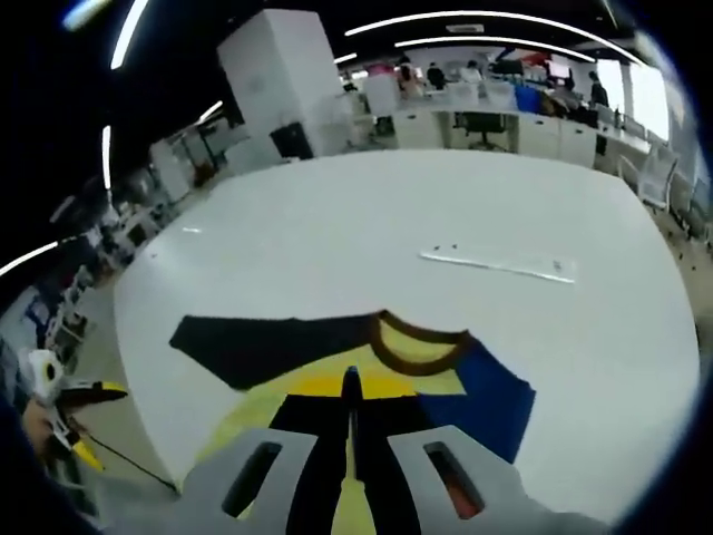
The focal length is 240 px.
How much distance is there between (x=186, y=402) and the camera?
290 mm

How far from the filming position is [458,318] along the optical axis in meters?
0.30

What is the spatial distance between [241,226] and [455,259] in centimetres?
67.3

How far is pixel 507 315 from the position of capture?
0.27 m

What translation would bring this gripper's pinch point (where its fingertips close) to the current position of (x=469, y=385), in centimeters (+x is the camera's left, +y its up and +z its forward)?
(-12.3, -7.8, 9.5)

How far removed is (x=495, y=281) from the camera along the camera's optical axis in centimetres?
31.7

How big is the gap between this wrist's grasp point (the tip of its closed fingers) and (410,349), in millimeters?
172

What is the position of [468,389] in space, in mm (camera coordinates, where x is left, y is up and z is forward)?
(-131, -137, 219)

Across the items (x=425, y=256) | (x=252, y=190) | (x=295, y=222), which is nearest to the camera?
(x=425, y=256)

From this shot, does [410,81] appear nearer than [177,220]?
No

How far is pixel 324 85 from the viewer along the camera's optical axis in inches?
91.80

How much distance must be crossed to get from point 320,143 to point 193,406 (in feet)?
9.26

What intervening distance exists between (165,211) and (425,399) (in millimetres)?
6215

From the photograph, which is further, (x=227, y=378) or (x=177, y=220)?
(x=177, y=220)

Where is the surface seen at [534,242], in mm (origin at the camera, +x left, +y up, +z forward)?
(-337, 48, 343)

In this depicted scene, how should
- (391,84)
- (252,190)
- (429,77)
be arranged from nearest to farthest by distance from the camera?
(252,190), (391,84), (429,77)

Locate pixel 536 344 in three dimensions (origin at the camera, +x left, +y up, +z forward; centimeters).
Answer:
(-23.7, -9.9, 22.5)

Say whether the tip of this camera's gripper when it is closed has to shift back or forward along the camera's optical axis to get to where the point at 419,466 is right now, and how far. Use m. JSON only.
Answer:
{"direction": "back", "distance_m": 0.082}

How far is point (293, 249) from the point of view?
532mm

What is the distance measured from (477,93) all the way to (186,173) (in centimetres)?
659.6

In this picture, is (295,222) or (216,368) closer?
(216,368)

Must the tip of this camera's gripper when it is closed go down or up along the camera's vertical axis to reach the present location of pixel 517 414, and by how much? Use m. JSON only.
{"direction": "down", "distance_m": 0.104}

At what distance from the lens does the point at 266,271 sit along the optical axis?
49.7 cm

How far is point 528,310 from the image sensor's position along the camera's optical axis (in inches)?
10.35

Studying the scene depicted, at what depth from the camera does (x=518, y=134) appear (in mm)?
1419

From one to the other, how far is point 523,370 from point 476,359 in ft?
0.22

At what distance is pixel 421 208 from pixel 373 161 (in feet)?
1.43
